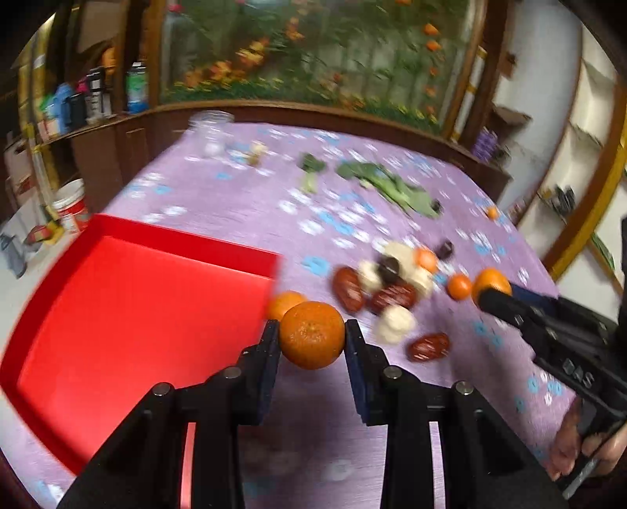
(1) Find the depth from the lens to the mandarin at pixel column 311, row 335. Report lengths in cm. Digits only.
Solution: 10.7
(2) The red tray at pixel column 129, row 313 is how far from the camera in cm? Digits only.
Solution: 16.7
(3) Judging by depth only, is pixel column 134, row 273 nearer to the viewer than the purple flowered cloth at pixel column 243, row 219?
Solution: yes
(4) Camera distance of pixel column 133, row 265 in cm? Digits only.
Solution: 20.0
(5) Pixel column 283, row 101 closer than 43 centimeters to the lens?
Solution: no
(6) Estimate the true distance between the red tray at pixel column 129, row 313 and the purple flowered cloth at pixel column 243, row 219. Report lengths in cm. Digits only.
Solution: 17.7
